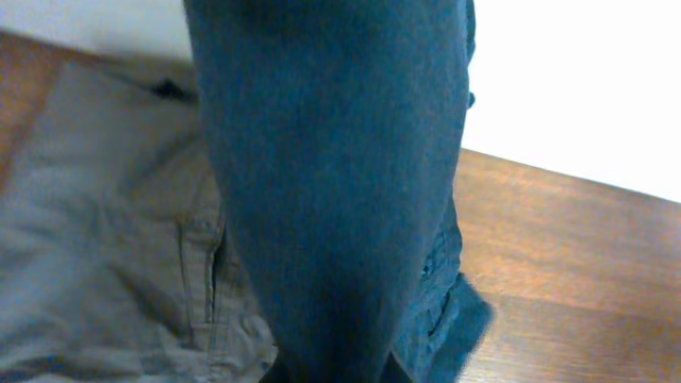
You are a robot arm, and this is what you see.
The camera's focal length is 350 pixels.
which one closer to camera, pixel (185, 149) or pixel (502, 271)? pixel (185, 149)
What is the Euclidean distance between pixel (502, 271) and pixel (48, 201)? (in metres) 0.402 m
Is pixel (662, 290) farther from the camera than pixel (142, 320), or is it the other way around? pixel (662, 290)
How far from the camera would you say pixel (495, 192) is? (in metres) 0.369 m
